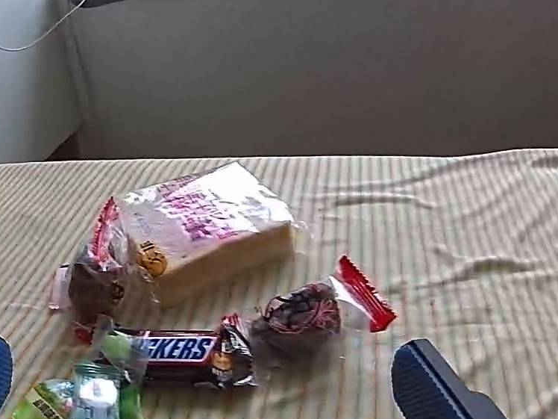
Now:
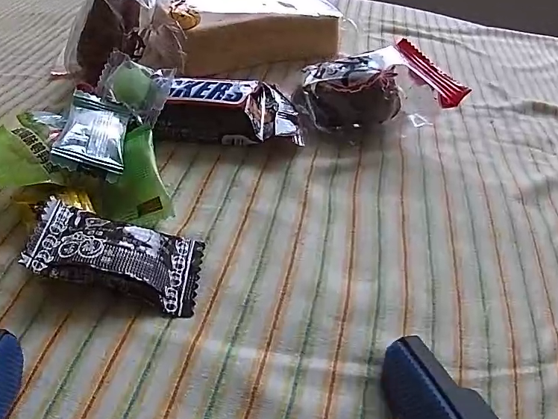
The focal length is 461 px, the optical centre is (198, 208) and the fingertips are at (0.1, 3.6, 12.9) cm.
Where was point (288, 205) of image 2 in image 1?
out of view
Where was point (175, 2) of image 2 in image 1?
[144, 247]
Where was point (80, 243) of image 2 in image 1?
out of view
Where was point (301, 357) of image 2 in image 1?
out of view
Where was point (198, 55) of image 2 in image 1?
[169, 294]
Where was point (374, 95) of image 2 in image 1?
[314, 331]
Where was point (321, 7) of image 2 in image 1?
[275, 210]
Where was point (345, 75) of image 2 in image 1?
[289, 318]
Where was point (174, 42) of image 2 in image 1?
[147, 290]
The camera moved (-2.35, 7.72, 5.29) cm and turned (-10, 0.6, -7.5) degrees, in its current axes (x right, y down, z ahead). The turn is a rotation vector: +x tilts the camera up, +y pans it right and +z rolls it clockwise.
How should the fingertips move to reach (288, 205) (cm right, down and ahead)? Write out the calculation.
Same point in image 1: out of view, so can't triangulate
Estimated depth ≈ 15.8 cm
Right of the camera = (x − centre x) × depth ÷ focal length = (288 − 198) × 15.8 ÷ 461 = 3.1 cm
Down from the camera = (y − centre y) × depth ÷ focal length = (205 − 208) × 15.8 ÷ 461 = -0.1 cm
Offset = (right, down, depth) − fingertips = (3.1, -0.1, 15.8) − (0.1, 3.6, 12.9) = (3.0, -3.7, 2.9) cm
Between the fingers? no
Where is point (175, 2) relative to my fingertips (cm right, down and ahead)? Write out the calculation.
Same point in image 1: (144, 247)
Lens distortion: too large to triangulate
Estimated depth ≈ 22.4 cm
Right of the camera ≈ -1.2 cm
Down from the camera ≈ -10.8 cm
Offset = (right, down, depth) − fingertips = (-1.2, -10.8, 22.4) − (0.1, 3.6, 12.9) = (-1.3, -14.4, 9.5) cm
Between the fingers? no
